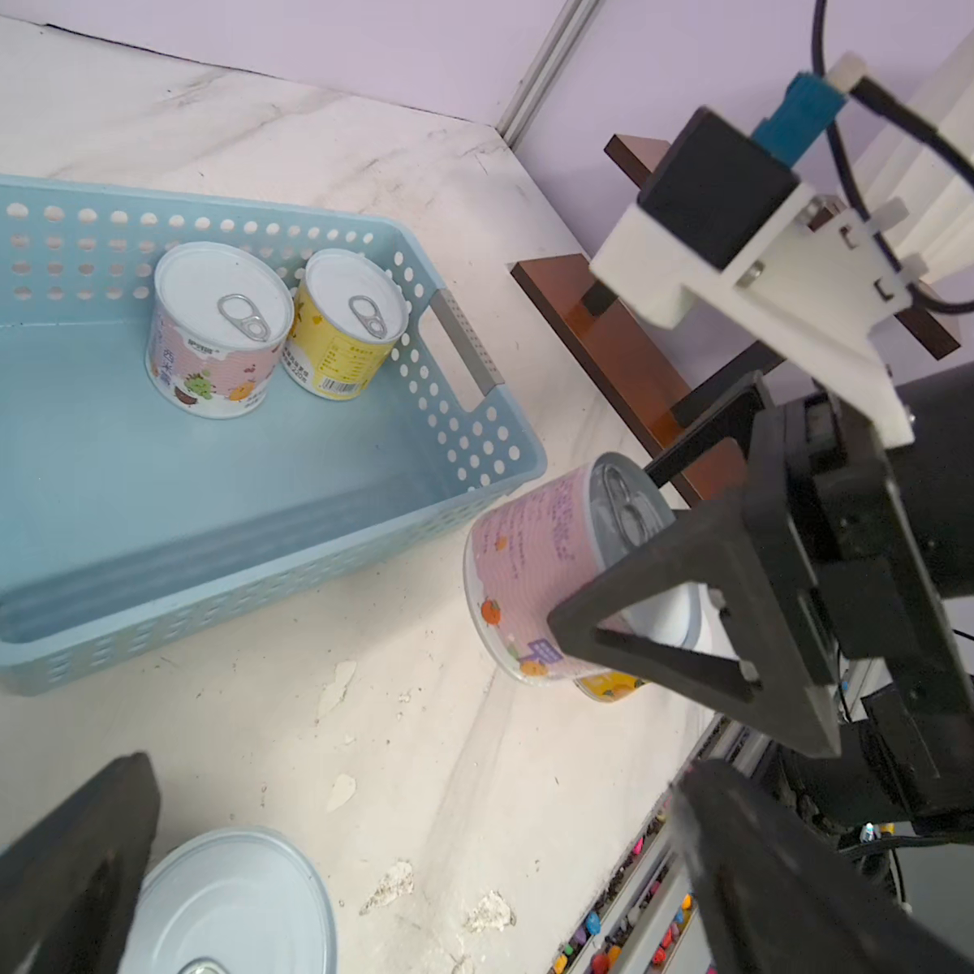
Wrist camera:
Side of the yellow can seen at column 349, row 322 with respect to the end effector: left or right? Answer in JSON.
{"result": "left"}
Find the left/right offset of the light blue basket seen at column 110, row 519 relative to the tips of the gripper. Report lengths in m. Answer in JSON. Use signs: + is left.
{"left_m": 0.161}
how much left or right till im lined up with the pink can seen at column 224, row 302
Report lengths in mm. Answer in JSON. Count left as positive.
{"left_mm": 113}
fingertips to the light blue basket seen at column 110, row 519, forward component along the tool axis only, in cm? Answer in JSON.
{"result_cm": 18.0}
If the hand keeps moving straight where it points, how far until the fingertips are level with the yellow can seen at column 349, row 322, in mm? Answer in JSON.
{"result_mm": 294}
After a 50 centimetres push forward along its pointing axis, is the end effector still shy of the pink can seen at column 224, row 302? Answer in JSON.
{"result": false}
